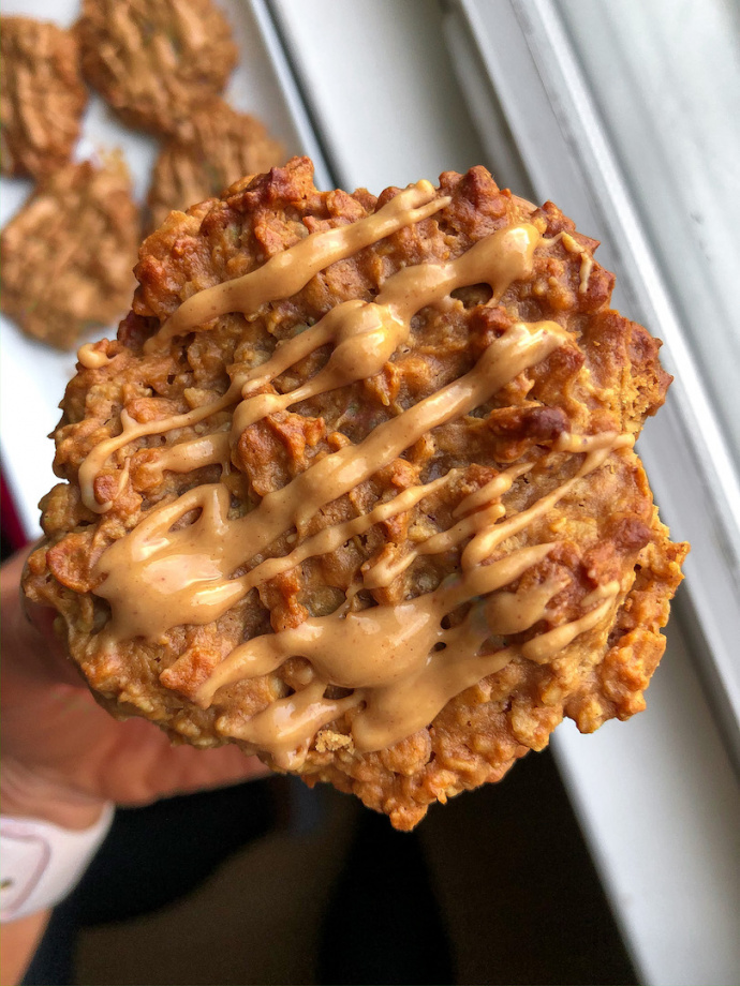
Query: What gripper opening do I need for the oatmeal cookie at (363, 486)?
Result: 8.5 centimeters
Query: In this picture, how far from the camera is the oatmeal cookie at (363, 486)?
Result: 12.8 centimeters
